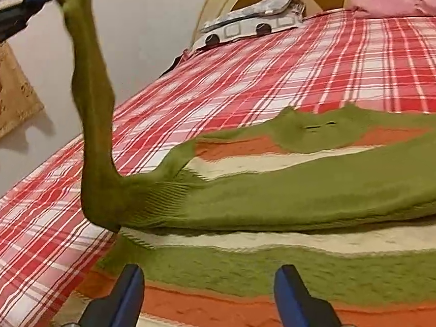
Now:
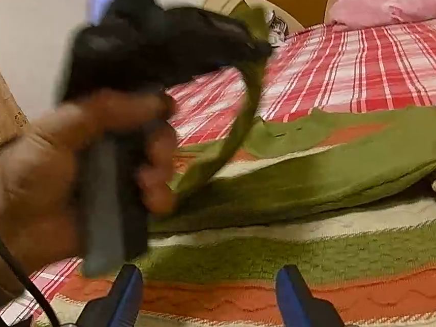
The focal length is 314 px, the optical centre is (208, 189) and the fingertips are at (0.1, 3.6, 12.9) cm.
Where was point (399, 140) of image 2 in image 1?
out of view
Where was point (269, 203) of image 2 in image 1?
[308, 207]
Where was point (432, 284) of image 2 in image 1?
out of view
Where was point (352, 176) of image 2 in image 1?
[398, 187]
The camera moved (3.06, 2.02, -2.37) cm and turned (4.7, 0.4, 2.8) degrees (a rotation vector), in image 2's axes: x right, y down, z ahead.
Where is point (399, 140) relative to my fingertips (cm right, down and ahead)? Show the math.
Same point in image 1: out of view, so can't triangulate
Depth by eye ≈ 26.5 cm
Right of the camera ≈ 18.8 cm
Down from the camera ≈ -4.8 cm
From the fingertips = (right, down, depth) - fingertips = (18.8, -4.8, 26.5) - (0.1, 3.6, 12.9) = (18.7, -8.4, 13.6) cm
If I closed now, would that point be between the fingertips? no
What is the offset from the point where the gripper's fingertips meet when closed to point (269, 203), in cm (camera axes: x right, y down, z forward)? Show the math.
Same point in image 1: (308, 207)
Lens distortion: too large to triangulate
Depth by eye ≈ 26.5 cm
Right of the camera = (x - centre x) * depth / focal length = (269 - 208) * 26.5 / 314 = 5.1 cm
Down from the camera = (y - centre y) * depth / focal length = (203 - 189) * 26.5 / 314 = 1.2 cm
From the fingertips = (right, down, depth) - fingertips = (5.1, 1.2, 26.5) - (0.1, 3.6, 12.9) = (5.0, -2.4, 13.6) cm
If I closed now, would that point be between the fingertips? no
